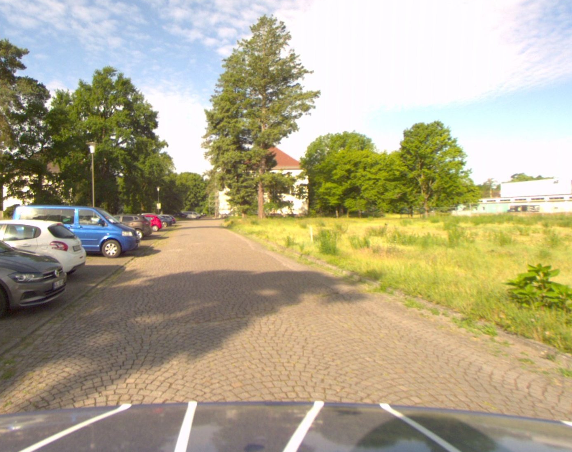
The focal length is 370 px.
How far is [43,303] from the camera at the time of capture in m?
5.20

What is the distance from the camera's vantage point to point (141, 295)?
740 cm

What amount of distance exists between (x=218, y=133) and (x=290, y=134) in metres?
11.5

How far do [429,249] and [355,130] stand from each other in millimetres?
69821

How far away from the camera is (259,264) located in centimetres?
1168

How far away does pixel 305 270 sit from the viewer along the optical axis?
11.0 metres

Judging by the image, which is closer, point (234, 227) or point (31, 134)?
point (234, 227)

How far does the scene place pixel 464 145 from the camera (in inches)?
1863

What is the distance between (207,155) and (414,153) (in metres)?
28.7

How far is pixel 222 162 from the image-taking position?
51.2 metres

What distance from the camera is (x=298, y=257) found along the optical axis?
14143mm

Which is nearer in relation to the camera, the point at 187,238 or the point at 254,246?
the point at 254,246

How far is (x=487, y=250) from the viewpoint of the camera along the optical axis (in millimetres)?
15026

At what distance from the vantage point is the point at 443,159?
4590cm

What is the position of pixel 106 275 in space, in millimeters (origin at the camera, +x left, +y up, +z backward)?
(5102, -1423, -9816)

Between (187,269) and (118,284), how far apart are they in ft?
7.78

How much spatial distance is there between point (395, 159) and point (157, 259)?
1752 inches

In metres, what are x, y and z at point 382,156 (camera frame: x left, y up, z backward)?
(-12.99, 10.07, -58.92)

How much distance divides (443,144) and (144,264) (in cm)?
4207

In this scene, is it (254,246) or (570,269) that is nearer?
(570,269)

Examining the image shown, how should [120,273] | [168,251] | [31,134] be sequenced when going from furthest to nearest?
[31,134] > [168,251] > [120,273]

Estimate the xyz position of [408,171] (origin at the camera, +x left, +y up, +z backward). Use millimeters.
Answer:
(-13008, 6183, -46900)

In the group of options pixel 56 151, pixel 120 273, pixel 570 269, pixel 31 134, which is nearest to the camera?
pixel 120 273
